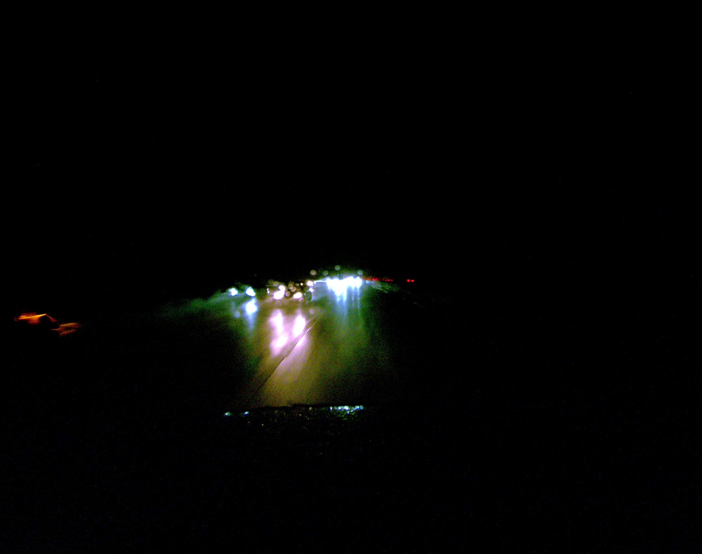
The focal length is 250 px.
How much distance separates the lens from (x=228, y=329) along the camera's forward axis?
8.59 meters

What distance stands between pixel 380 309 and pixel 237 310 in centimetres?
795

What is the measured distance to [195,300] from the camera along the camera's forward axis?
22014 millimetres

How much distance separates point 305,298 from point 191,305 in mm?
9138

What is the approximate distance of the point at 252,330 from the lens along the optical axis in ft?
27.4

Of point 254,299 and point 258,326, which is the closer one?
point 258,326

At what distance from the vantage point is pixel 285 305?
14262 millimetres

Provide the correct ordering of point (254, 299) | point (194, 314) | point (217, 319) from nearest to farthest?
point (217, 319), point (194, 314), point (254, 299)

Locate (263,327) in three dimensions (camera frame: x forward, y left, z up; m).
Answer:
(8.67, 3.13, -1.70)

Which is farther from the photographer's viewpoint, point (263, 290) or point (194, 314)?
point (263, 290)

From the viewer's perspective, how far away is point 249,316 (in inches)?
446

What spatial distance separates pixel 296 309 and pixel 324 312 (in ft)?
7.71

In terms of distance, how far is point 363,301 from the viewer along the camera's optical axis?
16.5 metres

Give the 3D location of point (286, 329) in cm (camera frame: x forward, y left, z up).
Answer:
(818, 219, -166)

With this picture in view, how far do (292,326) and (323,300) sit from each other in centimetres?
983

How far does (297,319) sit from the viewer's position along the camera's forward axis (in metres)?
10.3

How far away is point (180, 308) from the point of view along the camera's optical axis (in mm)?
16153

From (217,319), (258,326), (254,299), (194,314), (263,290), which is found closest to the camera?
(258,326)

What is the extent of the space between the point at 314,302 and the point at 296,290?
2.49 m

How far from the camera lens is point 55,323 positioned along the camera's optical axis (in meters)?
5.05

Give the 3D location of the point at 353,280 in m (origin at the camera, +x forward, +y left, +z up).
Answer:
(73.41, -0.46, -0.19)

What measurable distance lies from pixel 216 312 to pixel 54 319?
28.7ft
